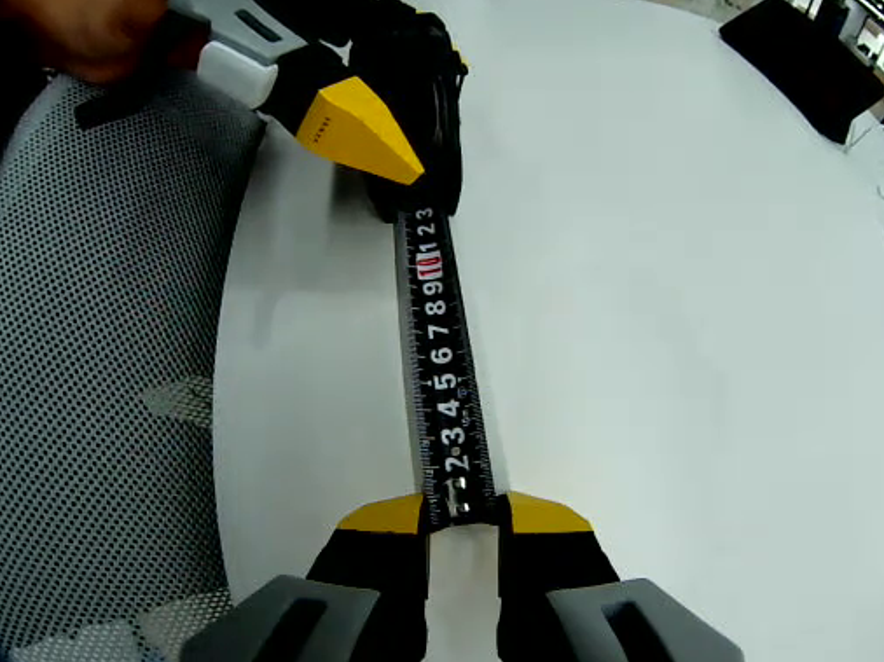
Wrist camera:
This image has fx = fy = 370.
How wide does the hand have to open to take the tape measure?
roughly 2.3 centimeters
